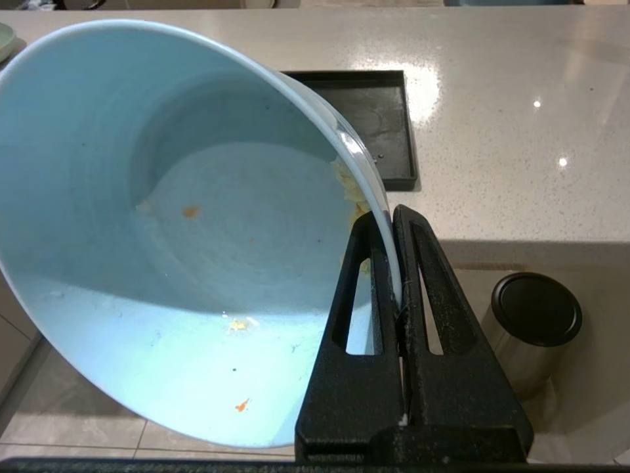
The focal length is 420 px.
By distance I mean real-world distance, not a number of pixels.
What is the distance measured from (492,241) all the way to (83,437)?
1.209m

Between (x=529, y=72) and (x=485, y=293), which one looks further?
(x=485, y=293)

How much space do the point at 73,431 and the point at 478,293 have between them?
121.8cm

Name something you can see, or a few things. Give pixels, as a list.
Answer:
- dish [151,263]

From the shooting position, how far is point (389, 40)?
710 millimetres

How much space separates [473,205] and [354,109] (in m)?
0.221

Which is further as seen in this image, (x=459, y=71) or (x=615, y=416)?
(x=615, y=416)

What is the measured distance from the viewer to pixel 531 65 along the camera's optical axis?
2.062 feet

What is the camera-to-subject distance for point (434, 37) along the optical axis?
0.709m

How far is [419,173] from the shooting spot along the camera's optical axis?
0.479 m

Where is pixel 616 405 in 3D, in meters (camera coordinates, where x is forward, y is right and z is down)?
(0.810, 0.623, 0.349)

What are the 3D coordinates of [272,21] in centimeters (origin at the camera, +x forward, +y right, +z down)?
(78.2, -7.6, -39.3)

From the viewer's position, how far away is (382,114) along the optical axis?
555 mm

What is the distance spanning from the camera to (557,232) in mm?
405

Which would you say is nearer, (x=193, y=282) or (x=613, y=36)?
(x=193, y=282)

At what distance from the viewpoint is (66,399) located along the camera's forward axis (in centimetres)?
124.1

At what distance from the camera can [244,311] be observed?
0.219 metres

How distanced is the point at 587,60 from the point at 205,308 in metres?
0.709
